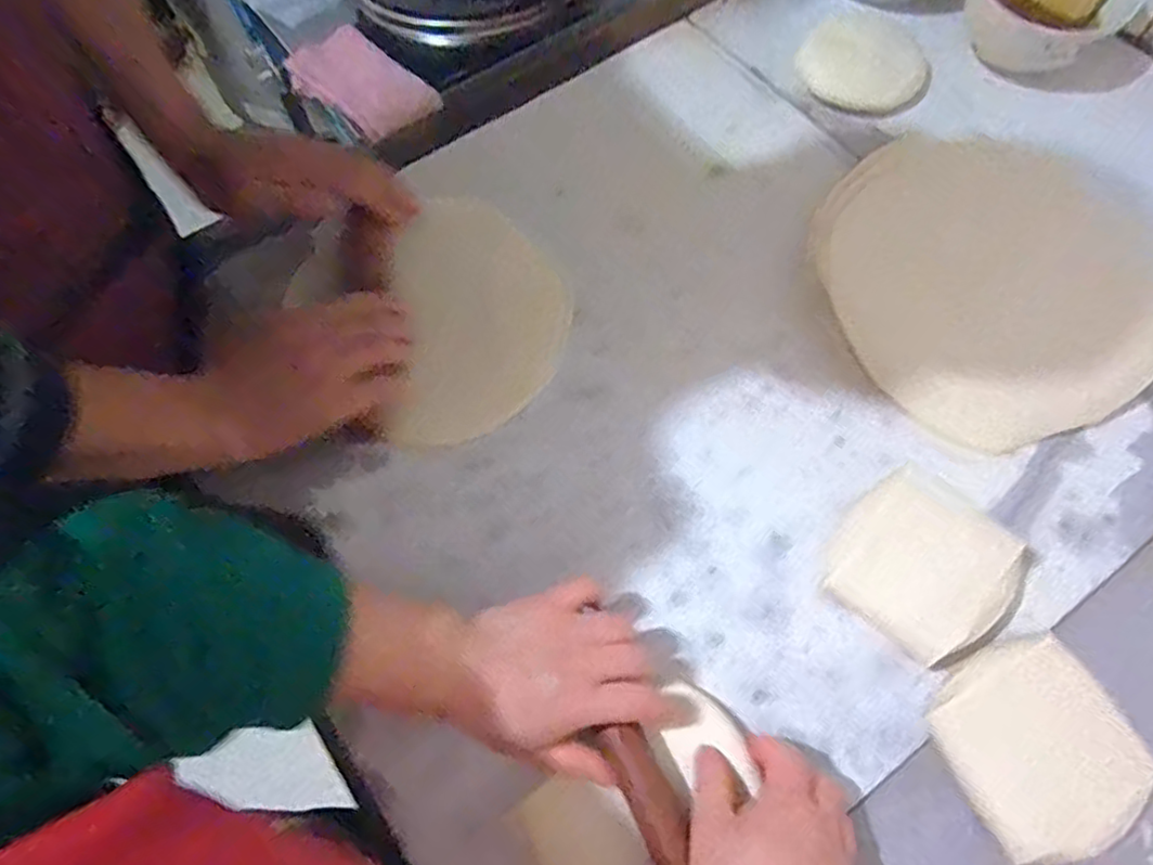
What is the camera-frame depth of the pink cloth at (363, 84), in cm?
81.2
